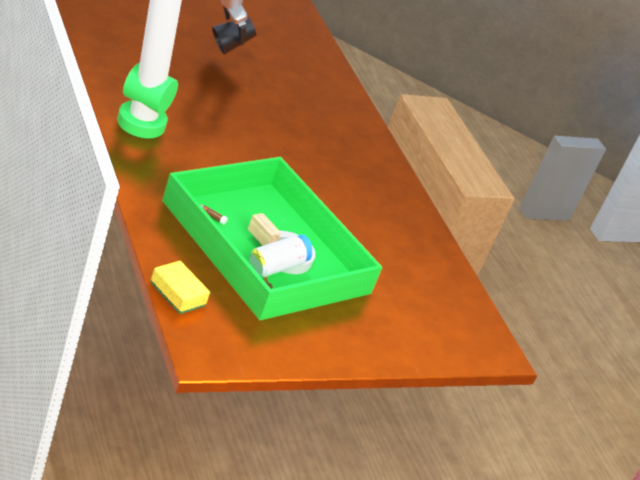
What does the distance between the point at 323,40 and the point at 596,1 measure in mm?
1758

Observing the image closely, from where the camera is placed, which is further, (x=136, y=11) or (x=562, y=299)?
(x=562, y=299)

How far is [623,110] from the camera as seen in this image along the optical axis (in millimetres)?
5296

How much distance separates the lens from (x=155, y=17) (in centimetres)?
292.9

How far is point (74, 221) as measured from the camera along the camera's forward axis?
7.635ft

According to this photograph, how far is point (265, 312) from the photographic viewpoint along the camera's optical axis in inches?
107.72

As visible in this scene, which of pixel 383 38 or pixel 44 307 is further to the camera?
pixel 383 38

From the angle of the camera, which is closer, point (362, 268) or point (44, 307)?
point (44, 307)

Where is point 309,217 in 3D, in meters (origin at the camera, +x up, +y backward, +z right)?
(0.051, -3.041, -0.024)

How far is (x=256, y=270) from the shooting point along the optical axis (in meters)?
2.817

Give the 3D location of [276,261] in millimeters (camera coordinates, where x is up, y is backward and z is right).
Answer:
(-44, -2799, -90)

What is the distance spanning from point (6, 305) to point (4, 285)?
0.153ft

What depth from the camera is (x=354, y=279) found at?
9.350 feet

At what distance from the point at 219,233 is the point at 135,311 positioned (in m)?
1.217

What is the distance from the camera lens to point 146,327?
391.6cm

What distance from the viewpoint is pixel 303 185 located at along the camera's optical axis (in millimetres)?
3040

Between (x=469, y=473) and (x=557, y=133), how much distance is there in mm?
2022
